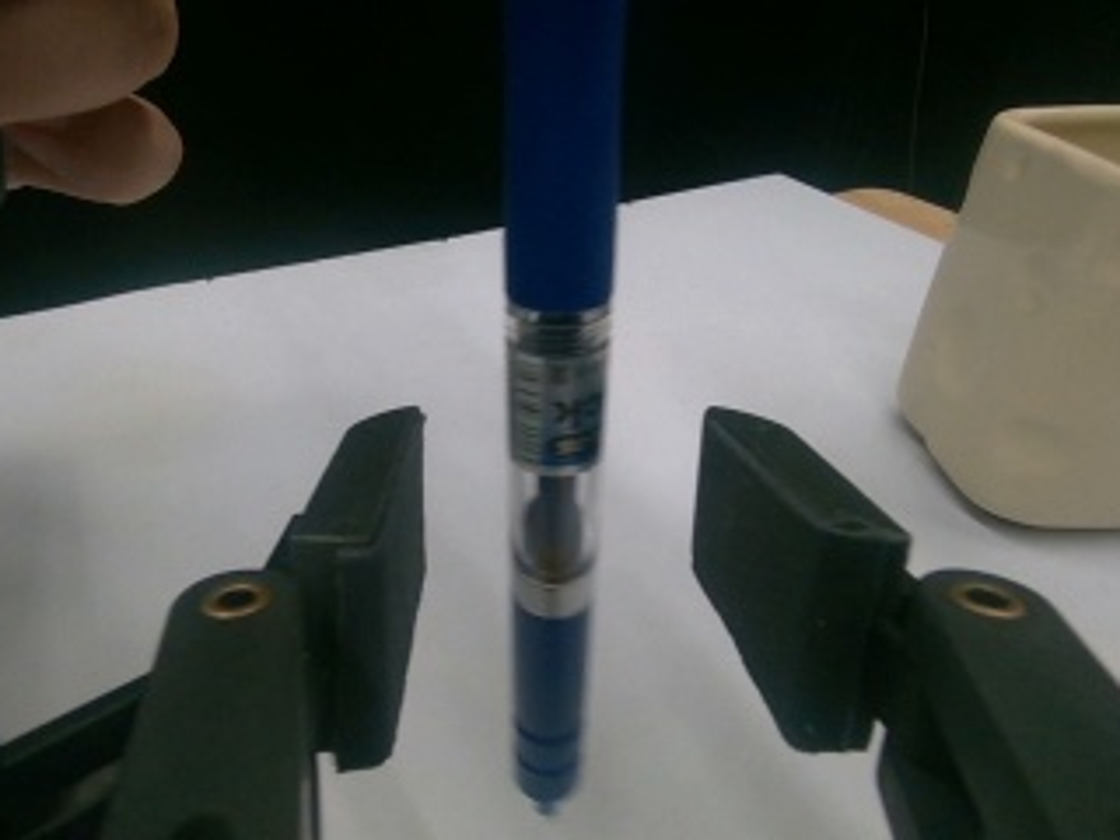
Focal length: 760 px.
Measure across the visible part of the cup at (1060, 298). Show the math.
Actual span ~ 12.8 cm
Endpoints: (1060, 106), (1060, 526)
Span in the image = 526 - 106 = 420 px
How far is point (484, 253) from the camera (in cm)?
41.9
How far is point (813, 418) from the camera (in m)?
0.289
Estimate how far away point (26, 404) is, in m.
0.294
